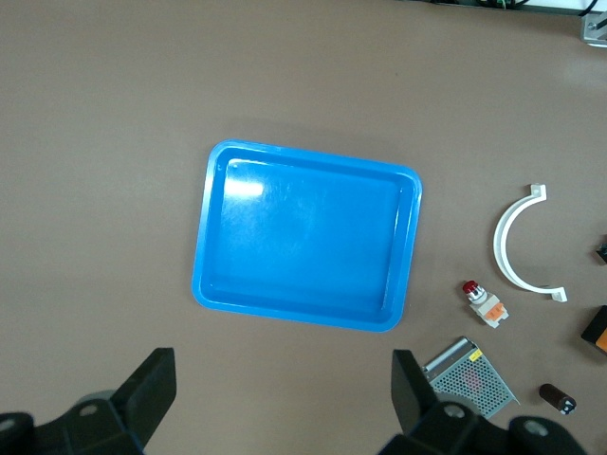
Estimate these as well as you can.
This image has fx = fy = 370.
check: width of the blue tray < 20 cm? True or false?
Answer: false
